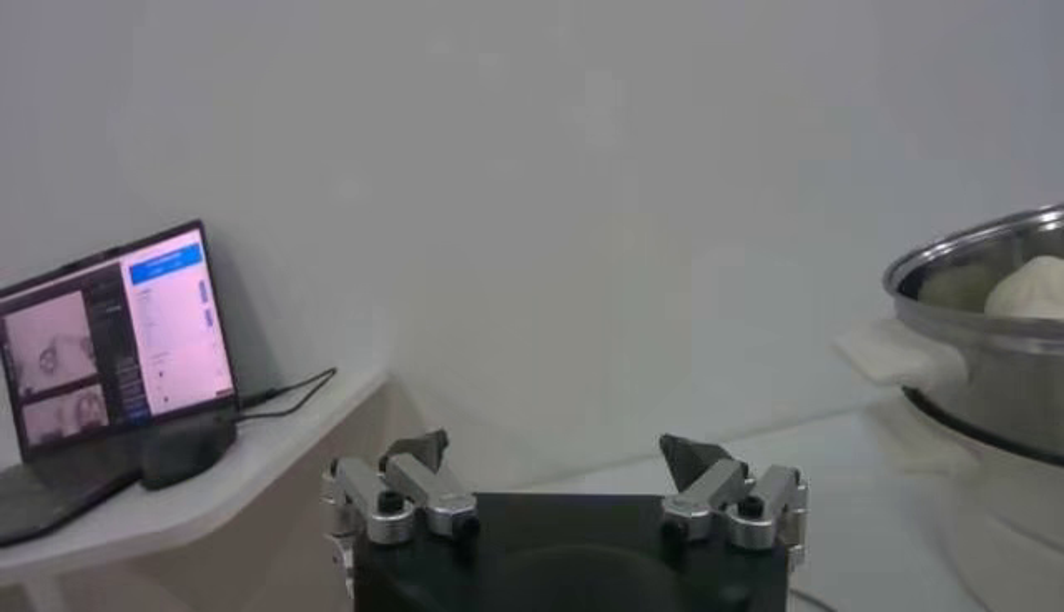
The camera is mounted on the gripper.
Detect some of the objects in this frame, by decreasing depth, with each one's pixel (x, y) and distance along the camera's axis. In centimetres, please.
1. black laptop: [98, 351]; 74.9 cm
2. silver steamer pot: [985, 411]; 29.6 cm

